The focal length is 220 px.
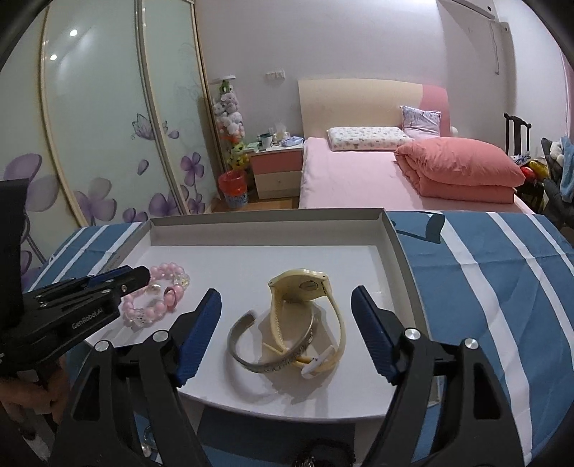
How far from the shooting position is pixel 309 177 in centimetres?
119.0

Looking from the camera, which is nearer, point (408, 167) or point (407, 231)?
point (407, 231)

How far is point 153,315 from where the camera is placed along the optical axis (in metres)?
0.18

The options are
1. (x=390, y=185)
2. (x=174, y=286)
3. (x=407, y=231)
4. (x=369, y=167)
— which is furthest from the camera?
(x=369, y=167)

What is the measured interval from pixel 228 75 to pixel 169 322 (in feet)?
7.26

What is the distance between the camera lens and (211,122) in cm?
189.3

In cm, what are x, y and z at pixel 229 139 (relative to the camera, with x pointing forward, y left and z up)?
(186.2, 53.0, 85.5)

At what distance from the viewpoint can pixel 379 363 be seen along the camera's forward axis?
0.07 m

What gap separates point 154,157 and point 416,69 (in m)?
2.35

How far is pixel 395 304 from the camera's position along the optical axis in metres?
0.17

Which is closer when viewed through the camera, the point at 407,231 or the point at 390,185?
the point at 407,231

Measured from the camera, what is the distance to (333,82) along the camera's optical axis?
62.57 inches

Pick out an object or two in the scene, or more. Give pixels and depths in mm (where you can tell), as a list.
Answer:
- bracelet [158, 307]
- silver open bangle [250, 364]
- yellow watch [304, 287]: 167 mm
- grey-white tray [398, 252]: 187 mm

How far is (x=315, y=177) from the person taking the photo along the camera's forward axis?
1.19 m

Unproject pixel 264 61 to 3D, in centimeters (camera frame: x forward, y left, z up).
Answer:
(157.0, 20.0, 156.8)

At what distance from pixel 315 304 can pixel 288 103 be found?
6.689ft

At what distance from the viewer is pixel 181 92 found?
138.4cm

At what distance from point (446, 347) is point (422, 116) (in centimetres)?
214.1
